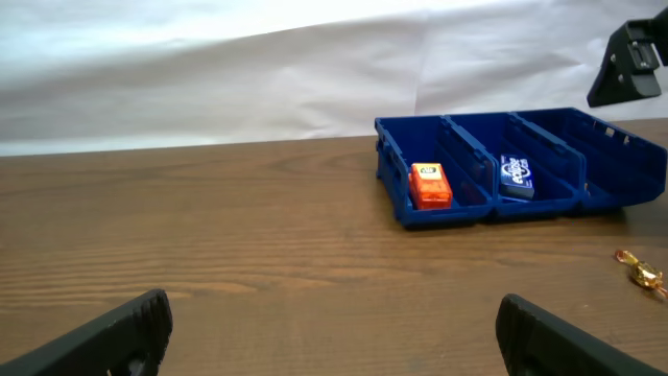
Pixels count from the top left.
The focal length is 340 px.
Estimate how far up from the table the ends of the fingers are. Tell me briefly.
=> To bring its tips level with the table, the hand must descend 170 mm.
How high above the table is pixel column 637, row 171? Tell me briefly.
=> Relative to the table, the height of pixel column 637, row 171 is 51 mm.
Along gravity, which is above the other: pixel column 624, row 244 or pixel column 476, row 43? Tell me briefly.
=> Of pixel column 624, row 244 and pixel column 476, row 43, pixel column 476, row 43 is higher.
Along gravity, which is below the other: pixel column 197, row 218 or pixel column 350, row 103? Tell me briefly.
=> Of pixel column 197, row 218 and pixel column 350, row 103, pixel column 197, row 218 is lower.
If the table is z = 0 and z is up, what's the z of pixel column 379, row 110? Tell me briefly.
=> Pixel column 379, row 110 is 49 mm above the table.
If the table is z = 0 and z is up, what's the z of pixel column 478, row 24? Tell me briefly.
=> Pixel column 478, row 24 is 183 mm above the table.
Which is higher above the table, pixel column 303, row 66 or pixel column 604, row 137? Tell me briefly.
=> Of pixel column 303, row 66 and pixel column 604, row 137, pixel column 303, row 66 is higher.
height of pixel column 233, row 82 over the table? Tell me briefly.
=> Measured up from the table, pixel column 233, row 82 is at 111 mm.
